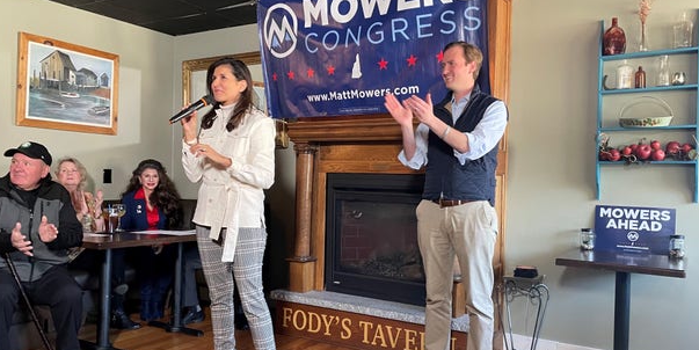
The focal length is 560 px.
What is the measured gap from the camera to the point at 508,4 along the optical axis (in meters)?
3.13

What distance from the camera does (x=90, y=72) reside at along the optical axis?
4.28 m

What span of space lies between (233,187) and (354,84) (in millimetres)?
1359

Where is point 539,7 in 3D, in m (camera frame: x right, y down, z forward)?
(1.06, -0.93, 3.12)

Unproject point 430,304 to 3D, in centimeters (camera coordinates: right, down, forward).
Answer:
(35, 56, 245)

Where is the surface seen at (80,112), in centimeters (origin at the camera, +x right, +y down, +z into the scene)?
(-201, -46, 424)

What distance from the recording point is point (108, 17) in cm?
440

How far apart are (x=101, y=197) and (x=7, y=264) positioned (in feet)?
4.13

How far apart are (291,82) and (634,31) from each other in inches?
77.5

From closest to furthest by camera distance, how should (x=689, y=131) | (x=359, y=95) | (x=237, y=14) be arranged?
(x=689, y=131) → (x=359, y=95) → (x=237, y=14)

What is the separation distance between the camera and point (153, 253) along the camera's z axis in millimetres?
3825

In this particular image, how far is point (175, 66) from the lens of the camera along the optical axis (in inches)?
194

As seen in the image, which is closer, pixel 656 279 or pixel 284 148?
pixel 656 279

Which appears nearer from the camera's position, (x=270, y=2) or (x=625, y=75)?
(x=625, y=75)

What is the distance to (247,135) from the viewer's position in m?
2.20

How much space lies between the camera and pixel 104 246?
2.80 m

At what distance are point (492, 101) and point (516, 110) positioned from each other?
0.98 meters

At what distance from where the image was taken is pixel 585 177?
2979mm

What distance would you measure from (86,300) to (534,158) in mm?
2735

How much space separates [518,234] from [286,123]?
1.69m

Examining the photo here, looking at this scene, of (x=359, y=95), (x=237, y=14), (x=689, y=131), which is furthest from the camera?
(x=237, y=14)

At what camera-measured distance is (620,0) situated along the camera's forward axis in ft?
9.54

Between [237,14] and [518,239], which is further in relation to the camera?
[237,14]
